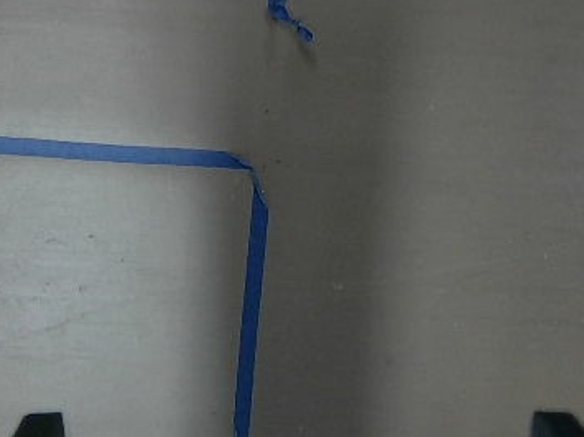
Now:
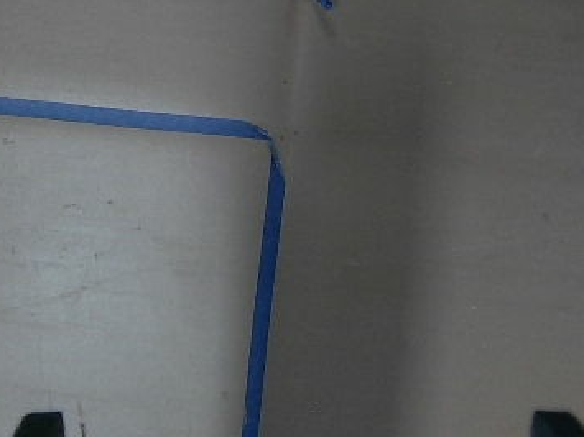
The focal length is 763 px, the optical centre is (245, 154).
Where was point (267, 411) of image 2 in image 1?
[255, 429]
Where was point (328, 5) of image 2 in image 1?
[307, 33]
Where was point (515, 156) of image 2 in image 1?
[497, 178]
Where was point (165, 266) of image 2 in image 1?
[150, 297]
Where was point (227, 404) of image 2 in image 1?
[216, 425]
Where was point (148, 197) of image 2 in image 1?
[130, 230]
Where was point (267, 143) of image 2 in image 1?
[248, 173]
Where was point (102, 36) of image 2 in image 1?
[76, 71]
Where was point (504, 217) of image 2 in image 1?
[485, 237]
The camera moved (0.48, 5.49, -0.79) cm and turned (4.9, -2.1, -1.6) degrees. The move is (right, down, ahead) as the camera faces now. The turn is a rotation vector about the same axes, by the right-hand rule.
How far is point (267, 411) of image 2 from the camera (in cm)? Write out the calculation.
Match in image 1: (255, 429)
Lens distortion: small
Corrected for the turn = (255, 429) rotated by (-4.9, 2.1, 1.6) degrees = (275, 506)
Shift in y = 506 - 411 = 95 px
Pixels from centre = 506 - 154 = 352 px
Depth = (focal length × move down - pixels from centre × move ahead) / shift = (763 × 5.49 - 352 × (-0.79)) / 95 = (4188.87 - (-278.08)) / 95 = 4466.95 / 95 = 47.0 cm
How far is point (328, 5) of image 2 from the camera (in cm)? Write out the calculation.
Match in image 1: (307, 33)
Lens distortion: small
Corrected for the turn = (307, 33) rotated by (-4.9, 2.1, 1.6) degrees = (337, 101)
Shift in y = 101 - 5 = 96 px
Pixels from centre = 101 - 154 = -53 px
Depth = (focal length × move down - pixels from centre × move ahead) / shift = (763 × 5.49 - (-53) × (-0.79)) / 96 = (4188.87 - 41.87) / 96 = 4147 / 96 = 43.2 cm
